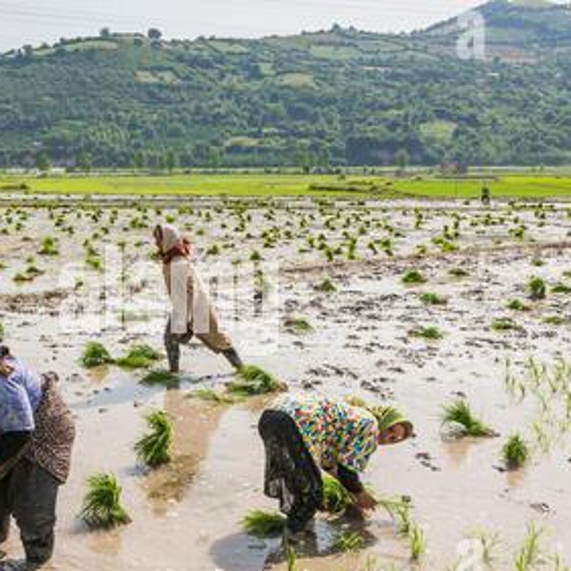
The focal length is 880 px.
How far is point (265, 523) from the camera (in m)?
6.02
